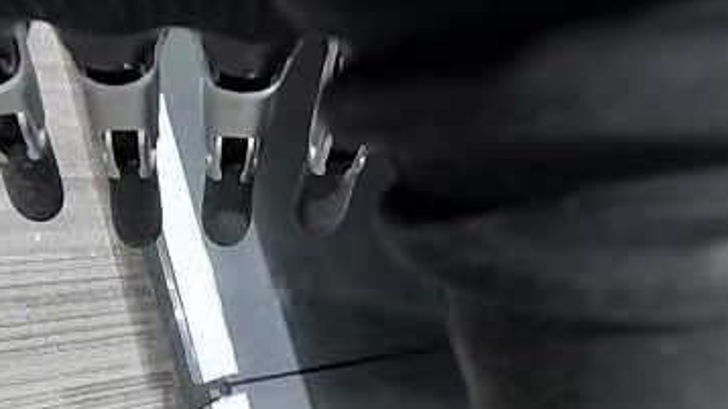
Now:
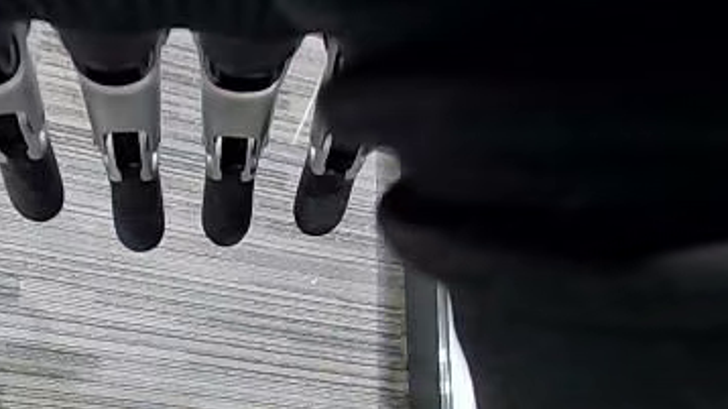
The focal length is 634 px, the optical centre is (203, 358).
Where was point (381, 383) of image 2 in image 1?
[135, 328]
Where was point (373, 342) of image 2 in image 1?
[117, 288]
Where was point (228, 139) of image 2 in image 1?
on the gripper
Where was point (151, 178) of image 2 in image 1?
on the gripper
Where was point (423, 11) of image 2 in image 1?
on the gripper
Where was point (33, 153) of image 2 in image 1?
on the gripper
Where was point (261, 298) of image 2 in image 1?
out of view
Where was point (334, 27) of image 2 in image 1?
on the gripper
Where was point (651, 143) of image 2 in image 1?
on the gripper
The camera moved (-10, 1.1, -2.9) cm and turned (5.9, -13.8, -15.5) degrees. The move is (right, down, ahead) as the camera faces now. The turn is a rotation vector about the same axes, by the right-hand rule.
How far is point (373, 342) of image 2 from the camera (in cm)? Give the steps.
Match in image 1: (117, 288)
Lens distortion: small
With the camera's turn undone = (117, 288) rotated by (-5.9, 13.8, 15.5) degrees = (282, 353)
Shift in x = 282 - 373 = -91 px
Pixels from centre = 282 - 203 = 79 px
Depth = (focal length × move right - pixels from centre × move ahead) / shift = (634 × (-10) - 79 × (-2.9)) / (-91) = (-6340 - (-229.1)) / (-91) = -6110.9 / (-91) = 67.2 cm
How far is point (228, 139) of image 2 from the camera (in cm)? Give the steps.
Match in image 1: it moves with the camera, so can't triangulate
Estimated depth ≈ 15.7 cm
